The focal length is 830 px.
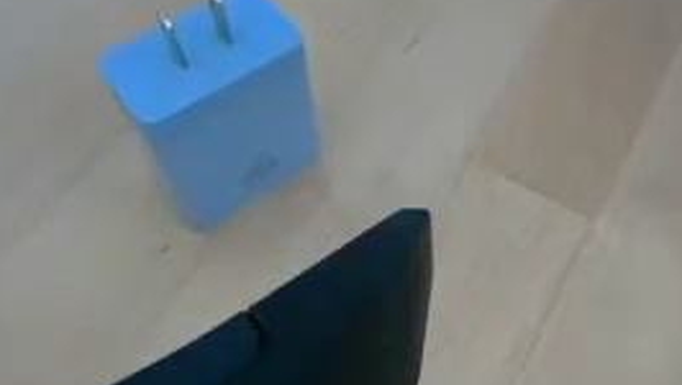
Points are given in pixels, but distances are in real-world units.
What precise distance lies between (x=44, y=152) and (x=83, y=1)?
63 millimetres

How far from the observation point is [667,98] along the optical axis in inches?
10.57

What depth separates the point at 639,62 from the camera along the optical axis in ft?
0.909

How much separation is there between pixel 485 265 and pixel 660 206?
5.9cm

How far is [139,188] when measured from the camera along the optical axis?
265 mm

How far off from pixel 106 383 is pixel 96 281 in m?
0.030

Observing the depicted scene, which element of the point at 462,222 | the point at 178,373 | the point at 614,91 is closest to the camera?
the point at 178,373

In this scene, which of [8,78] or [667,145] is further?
[8,78]

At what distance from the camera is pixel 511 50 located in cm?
28.3

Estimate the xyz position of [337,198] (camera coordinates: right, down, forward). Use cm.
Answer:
(0.0, 0.2, 25.8)

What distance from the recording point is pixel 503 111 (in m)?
0.270

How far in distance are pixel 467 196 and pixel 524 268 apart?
29 mm

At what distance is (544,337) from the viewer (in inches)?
9.07

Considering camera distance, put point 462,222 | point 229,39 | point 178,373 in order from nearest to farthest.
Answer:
point 178,373 < point 229,39 < point 462,222

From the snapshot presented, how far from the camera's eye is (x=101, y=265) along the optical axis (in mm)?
253

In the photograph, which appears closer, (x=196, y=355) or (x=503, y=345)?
(x=196, y=355)

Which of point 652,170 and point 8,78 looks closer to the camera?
point 652,170

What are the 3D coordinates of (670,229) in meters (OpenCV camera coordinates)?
(0.101, 0.012, 0.244)

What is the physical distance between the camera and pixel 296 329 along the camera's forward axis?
7.5cm

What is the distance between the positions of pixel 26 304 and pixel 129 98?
0.071 metres

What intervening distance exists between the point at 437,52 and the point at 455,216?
0.065 m

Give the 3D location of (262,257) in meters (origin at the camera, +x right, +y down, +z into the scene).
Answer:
(-0.021, 0.018, 0.250)

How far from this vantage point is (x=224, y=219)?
25.6 cm
